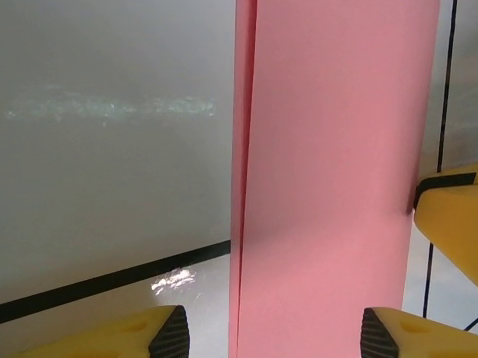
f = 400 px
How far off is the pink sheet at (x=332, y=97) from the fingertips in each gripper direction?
0.7 inches to the right, 1.6 inches up, 2.2 inches forward.
